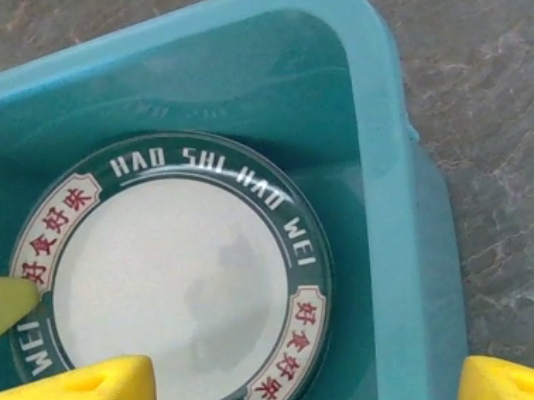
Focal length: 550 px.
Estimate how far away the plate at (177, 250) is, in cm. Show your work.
True size ≈ 18.3 cm
Opposite edges: (39, 203), (314, 373)
Size in pixels = sqrt((314 - 39)^2 + (373 - 203)^2) = 323 px
Depth = focal length * true size / size in pixels = 550 * 18.3 / 323 = 31.2 cm
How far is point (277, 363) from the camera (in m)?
0.288
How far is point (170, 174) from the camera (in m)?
0.311
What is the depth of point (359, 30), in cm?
18.4
